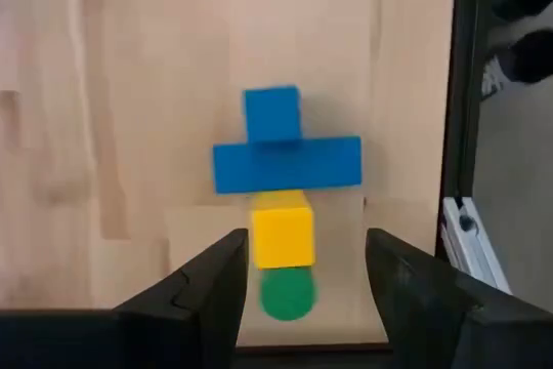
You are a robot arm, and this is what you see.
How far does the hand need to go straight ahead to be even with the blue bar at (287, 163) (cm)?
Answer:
About 9.4 cm.
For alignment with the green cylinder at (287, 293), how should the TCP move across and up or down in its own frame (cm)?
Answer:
0.7 cm to the left, then 4.9 cm down.
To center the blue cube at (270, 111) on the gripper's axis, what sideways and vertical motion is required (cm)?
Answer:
1.6 cm to the left, then 3.3 cm up.
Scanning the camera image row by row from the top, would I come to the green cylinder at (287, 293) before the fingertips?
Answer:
No.
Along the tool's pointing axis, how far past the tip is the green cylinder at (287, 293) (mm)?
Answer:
About 38 mm.
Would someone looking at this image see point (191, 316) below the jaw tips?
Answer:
Yes.
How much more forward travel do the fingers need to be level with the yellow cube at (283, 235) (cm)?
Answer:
About 4.0 cm.
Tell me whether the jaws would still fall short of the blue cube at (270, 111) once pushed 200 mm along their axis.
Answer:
No.
